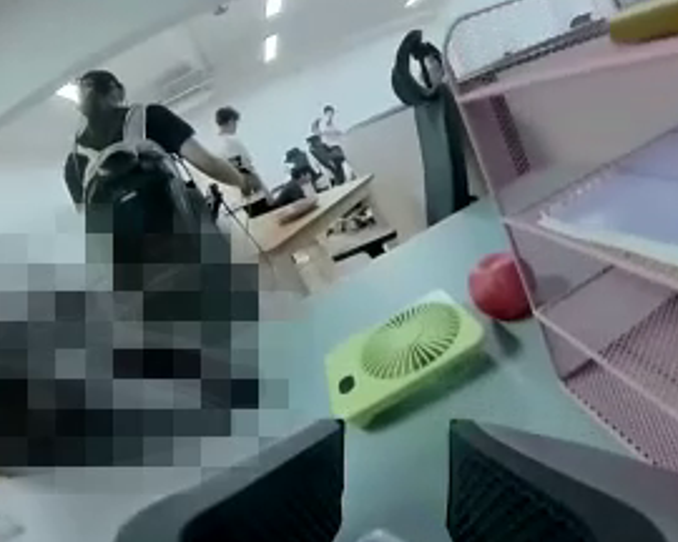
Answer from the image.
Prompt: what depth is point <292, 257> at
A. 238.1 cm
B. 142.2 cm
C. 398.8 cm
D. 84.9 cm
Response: B. 142.2 cm

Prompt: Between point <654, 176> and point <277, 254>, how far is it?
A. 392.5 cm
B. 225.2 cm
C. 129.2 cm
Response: C. 129.2 cm

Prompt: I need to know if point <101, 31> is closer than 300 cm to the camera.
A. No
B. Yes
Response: B. Yes

